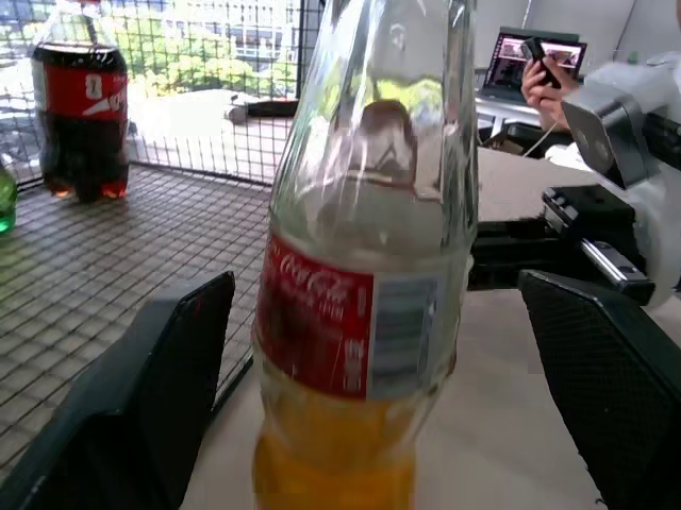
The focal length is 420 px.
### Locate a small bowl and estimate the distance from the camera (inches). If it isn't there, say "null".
null

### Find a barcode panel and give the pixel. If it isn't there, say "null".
(398, 330)

